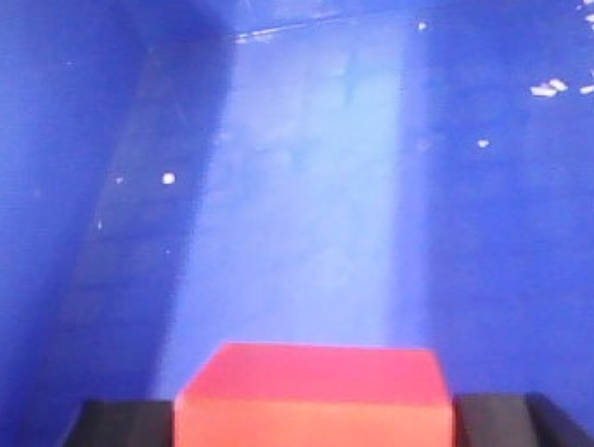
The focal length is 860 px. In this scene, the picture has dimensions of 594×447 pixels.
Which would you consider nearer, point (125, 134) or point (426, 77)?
point (426, 77)

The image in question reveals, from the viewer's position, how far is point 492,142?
480 mm

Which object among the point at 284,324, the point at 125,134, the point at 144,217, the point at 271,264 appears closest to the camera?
the point at 284,324

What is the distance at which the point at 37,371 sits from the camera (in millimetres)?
450

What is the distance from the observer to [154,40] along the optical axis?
616 mm

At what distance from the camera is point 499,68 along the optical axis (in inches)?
20.43

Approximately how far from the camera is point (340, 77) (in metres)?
0.55

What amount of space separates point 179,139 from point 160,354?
16.4cm

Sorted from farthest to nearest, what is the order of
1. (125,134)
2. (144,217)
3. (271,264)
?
(125,134)
(144,217)
(271,264)

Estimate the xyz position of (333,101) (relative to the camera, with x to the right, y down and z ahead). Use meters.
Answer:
(0.023, -0.077, 0.538)

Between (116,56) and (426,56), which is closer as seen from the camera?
(426,56)

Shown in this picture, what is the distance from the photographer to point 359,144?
1.663 feet

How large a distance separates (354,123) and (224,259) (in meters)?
0.12

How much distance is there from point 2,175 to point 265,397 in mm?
384

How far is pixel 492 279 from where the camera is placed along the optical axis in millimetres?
419

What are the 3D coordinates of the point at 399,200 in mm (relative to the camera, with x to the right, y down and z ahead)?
(56, -13, 470)

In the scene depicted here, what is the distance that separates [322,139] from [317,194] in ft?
0.15

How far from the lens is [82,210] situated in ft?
1.68

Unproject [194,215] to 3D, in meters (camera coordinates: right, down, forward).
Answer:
(-0.060, -0.005, 0.502)

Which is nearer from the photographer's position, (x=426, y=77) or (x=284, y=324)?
(x=284, y=324)

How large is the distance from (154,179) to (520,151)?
8.63 inches

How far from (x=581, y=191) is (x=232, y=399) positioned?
375 mm

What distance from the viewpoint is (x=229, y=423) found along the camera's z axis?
10.1 cm
